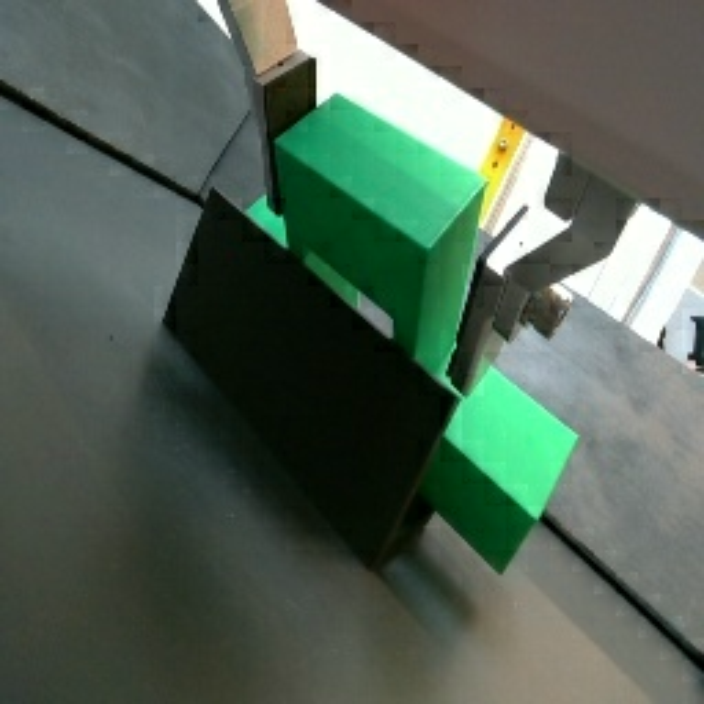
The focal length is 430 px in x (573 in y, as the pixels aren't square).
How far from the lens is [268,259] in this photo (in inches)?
6.35

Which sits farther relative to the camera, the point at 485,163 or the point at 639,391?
the point at 485,163

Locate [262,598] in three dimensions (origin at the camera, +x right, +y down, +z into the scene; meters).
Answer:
(-0.019, 0.042, 0.099)

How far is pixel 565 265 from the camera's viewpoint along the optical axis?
0.394 feet

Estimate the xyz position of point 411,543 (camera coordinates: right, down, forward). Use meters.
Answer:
(0.026, 0.054, 0.166)

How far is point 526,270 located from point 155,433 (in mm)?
113

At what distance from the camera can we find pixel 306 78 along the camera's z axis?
0.192 meters

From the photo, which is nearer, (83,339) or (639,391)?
(83,339)

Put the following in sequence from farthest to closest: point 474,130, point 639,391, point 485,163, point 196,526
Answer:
point 474,130 > point 485,163 > point 639,391 > point 196,526

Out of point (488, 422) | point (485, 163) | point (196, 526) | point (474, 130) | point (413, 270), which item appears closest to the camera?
point (196, 526)

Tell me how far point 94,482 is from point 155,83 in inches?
18.16

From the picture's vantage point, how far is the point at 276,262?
0.523 ft

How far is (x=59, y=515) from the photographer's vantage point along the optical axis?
83 millimetres

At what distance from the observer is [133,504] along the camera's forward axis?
3.82 inches

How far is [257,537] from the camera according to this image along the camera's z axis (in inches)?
4.49

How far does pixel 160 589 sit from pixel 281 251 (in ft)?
0.323

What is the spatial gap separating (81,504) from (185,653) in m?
0.033

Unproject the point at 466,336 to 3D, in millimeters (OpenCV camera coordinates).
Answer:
(45, -5, 157)

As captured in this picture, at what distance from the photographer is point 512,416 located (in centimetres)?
18.9

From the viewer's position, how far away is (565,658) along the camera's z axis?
0.551ft

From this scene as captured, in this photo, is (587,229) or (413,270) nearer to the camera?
(587,229)

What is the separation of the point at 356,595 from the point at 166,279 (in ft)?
0.562

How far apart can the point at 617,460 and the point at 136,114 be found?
50.5 cm
